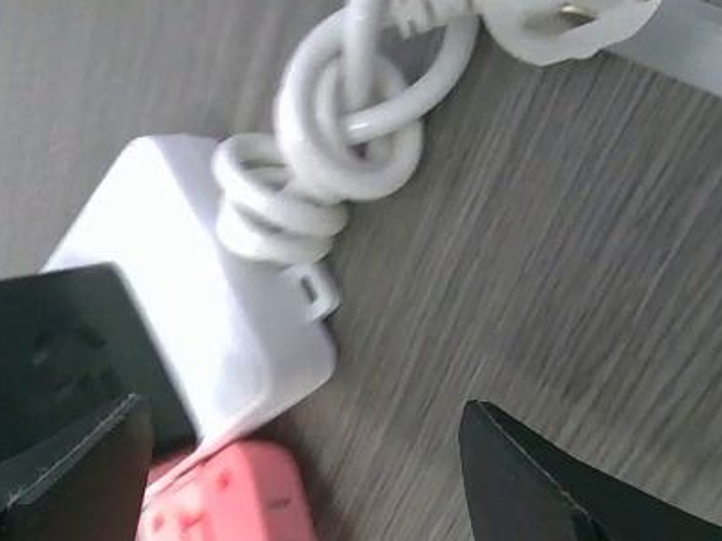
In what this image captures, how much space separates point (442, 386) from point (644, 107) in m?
0.074

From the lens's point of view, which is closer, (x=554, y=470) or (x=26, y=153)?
(x=554, y=470)

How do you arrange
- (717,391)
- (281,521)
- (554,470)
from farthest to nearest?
(281,521)
(717,391)
(554,470)

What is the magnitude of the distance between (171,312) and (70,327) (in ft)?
0.083

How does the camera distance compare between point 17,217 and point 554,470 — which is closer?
point 554,470

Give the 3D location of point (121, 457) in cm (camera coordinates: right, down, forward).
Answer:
(-4.3, 3.3, 12.4)

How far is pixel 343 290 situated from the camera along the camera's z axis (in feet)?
0.619

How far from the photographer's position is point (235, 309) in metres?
0.173

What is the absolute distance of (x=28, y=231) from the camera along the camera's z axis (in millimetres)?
281

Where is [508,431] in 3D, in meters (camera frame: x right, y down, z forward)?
(0.025, 0.028, 0.122)

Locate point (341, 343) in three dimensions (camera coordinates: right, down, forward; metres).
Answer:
(-0.005, 0.020, 0.191)

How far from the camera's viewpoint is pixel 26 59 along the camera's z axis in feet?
0.879

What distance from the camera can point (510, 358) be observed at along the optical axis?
16.2cm

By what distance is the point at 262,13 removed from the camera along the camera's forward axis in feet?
0.643

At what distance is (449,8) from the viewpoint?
5.64 inches

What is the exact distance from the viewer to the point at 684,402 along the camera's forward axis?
0.462 ft

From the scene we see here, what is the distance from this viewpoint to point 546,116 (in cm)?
15.2

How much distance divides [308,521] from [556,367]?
7.9cm

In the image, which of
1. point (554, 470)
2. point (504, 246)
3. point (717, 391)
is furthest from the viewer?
point (504, 246)

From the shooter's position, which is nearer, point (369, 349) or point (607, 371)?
point (607, 371)

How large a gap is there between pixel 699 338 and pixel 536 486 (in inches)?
2.32

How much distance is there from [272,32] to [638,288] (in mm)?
114

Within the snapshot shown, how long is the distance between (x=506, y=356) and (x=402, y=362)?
28 millimetres
